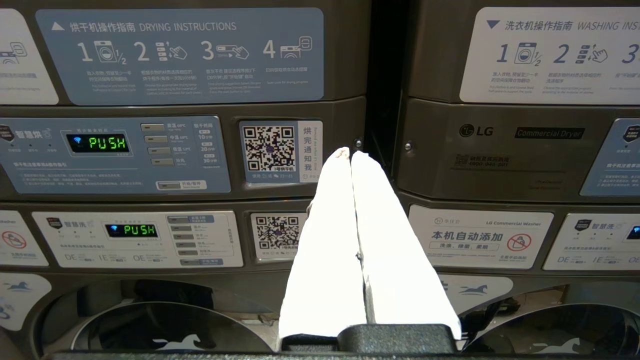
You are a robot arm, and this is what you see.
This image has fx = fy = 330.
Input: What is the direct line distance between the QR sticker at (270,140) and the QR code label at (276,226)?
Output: 13.4 centimeters
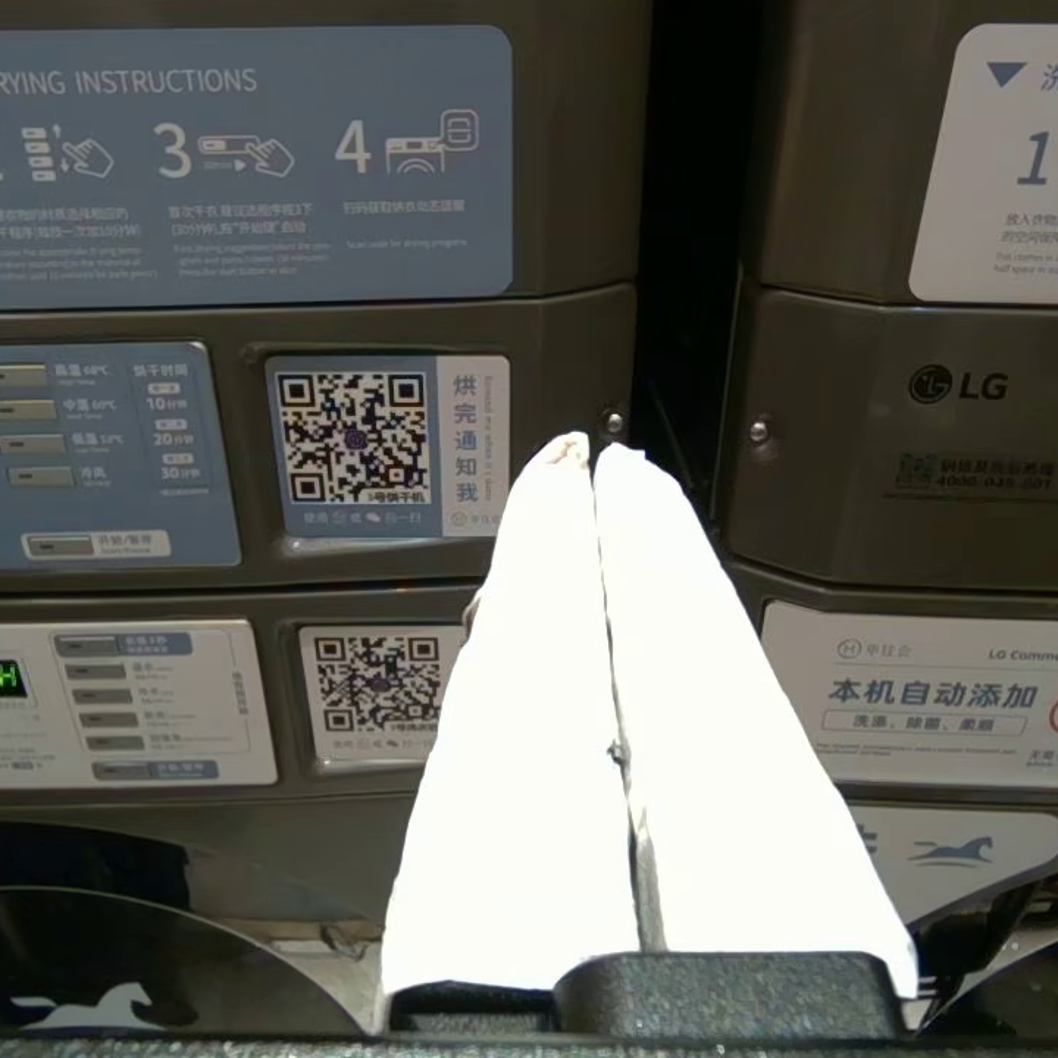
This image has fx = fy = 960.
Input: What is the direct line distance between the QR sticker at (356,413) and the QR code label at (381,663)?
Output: 13.4 centimeters
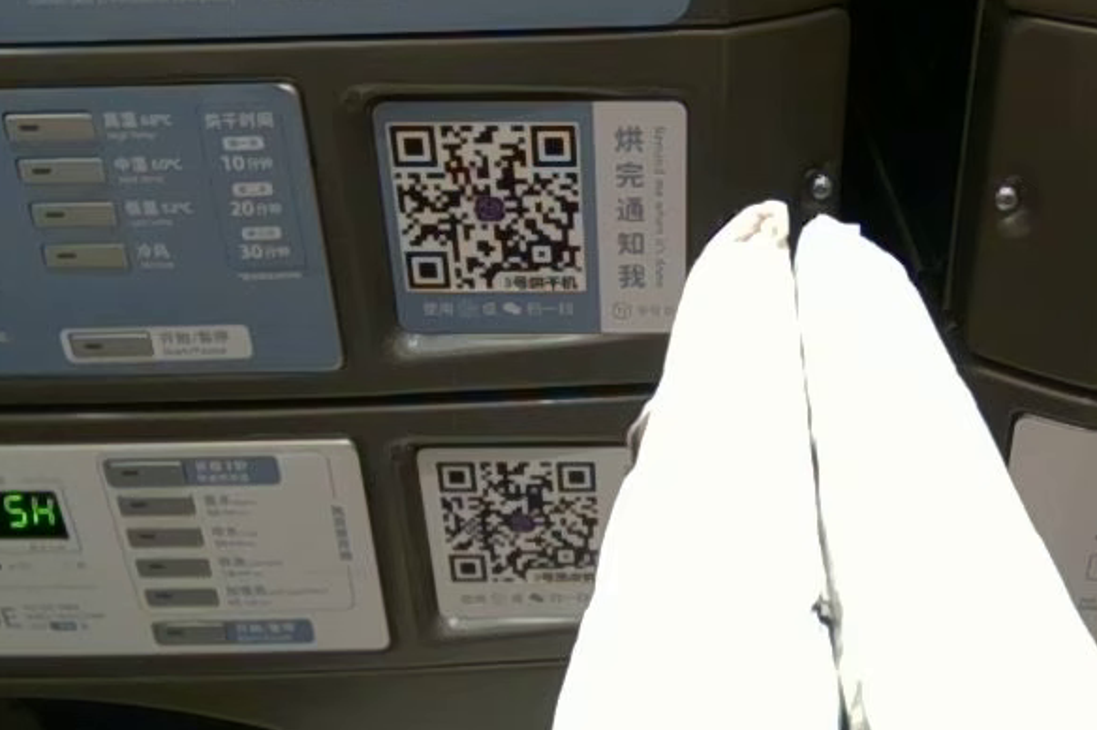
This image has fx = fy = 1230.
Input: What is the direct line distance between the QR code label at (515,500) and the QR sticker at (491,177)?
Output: 13.5 centimeters
